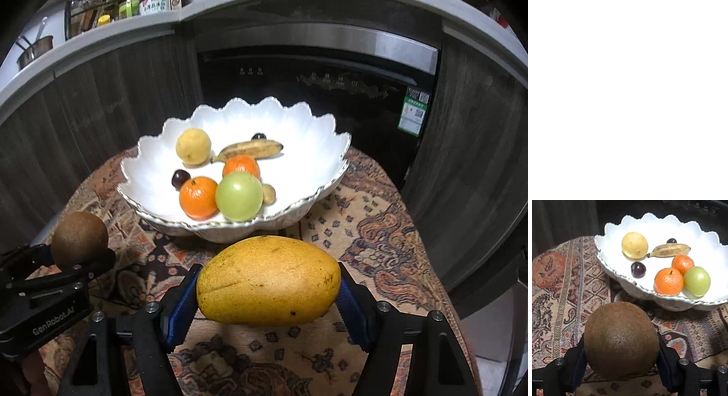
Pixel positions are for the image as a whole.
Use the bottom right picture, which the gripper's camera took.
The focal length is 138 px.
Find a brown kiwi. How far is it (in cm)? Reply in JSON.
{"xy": [620, 340], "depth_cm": 8.2}
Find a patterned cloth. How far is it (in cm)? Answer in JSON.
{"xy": [551, 291], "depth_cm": 23.9}
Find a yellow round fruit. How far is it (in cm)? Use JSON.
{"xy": [634, 245], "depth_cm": 24.2}
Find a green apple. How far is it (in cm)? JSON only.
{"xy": [697, 281], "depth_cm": 18.5}
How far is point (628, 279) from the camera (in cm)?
15.0
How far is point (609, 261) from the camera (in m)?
0.23
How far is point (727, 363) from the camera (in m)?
0.14
